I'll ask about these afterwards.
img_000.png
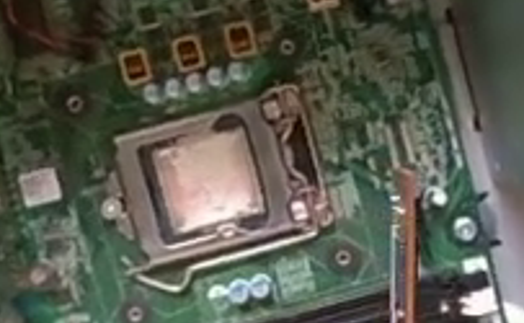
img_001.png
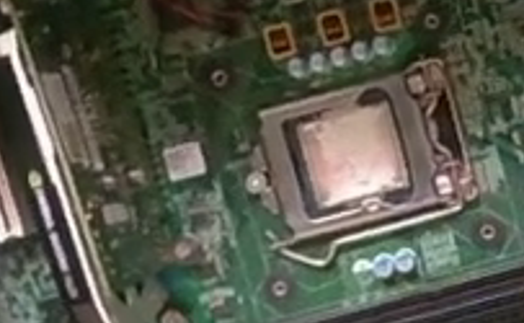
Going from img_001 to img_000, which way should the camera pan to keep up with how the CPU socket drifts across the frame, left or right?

Left

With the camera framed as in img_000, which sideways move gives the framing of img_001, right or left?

Left

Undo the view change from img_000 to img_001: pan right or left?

Right

